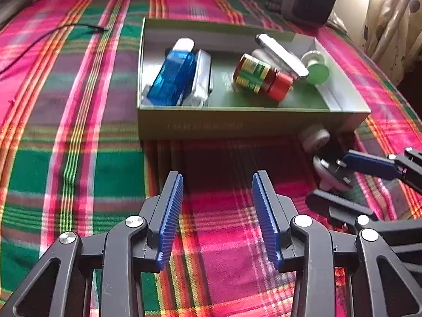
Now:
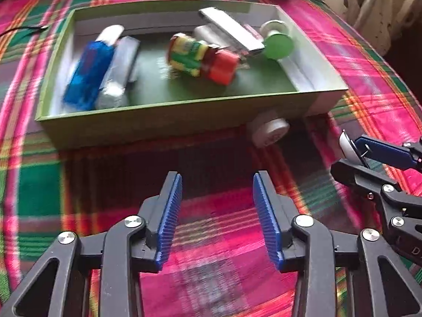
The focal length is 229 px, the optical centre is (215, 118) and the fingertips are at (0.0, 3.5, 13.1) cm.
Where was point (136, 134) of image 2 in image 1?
[212, 132]
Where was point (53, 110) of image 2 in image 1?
[139, 103]
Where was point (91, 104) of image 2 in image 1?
[179, 102]
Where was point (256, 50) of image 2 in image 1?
[304, 76]
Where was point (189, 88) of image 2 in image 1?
[249, 100]
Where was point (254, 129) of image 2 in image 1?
[305, 137]
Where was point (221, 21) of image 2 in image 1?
[274, 48]
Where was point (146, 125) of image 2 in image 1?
[221, 125]
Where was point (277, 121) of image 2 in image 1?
[323, 131]
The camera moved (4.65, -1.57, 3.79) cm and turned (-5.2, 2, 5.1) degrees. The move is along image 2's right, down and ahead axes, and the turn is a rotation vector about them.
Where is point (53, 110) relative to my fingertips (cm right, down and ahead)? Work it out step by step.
Match in image 1: (139, 103)
Lens distortion: too large to triangulate
Estimated depth: about 12.9 cm
Right of the camera: about -11.2 cm
Down from the camera: about -0.6 cm
From the fingertips = (right, down, depth) - fingertips = (-11.2, -0.6, 12.9) - (0.0, 3.5, 13.1) = (-11.2, -4.1, -0.2) cm
Between the fingers? no
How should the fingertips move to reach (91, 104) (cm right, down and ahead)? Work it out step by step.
Match in image 1: (179, 102)
Lens distortion: too large to triangulate
Estimated depth: about 14.2 cm
Right of the camera: about -8.7 cm
Down from the camera: about -1.0 cm
From the fingertips = (right, down, depth) - fingertips = (-8.7, -1.0, 14.2) - (0.0, 3.5, 13.1) = (-8.7, -4.5, 1.1) cm
Between the fingers? no
